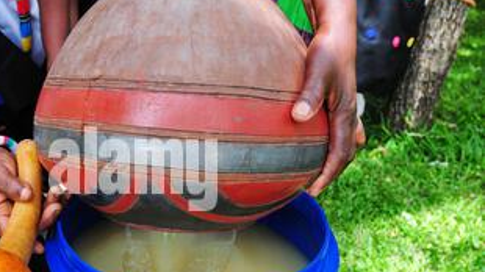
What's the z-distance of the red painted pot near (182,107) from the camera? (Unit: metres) 0.958 metres
